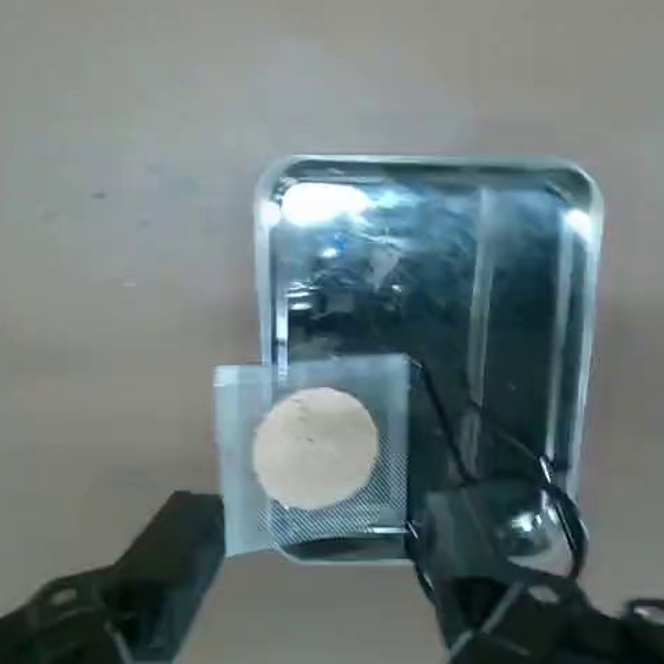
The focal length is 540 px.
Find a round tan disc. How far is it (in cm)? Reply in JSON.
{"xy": [316, 446], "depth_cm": 34.6}
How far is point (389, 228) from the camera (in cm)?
33.8
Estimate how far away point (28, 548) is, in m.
0.374
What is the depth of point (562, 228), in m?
0.338
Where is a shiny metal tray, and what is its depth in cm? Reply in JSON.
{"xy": [457, 263], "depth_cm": 34.3}
